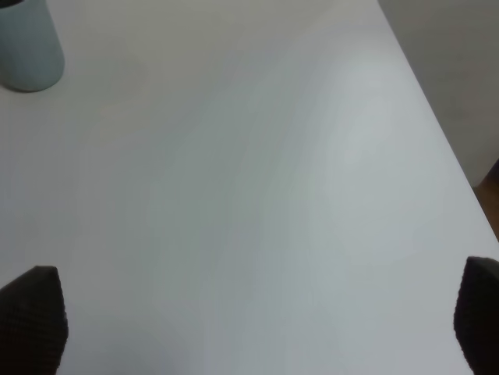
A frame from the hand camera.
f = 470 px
hmm, the teal cup at (27, 47)... left of my hand or right?

Left

tcp to the teal cup at (27, 47) along the approach axis, how far

About 31.0 cm

How should the TCP move vertically in its camera image, up or down, to point straight at the teal cup at (27, 47)?

Up

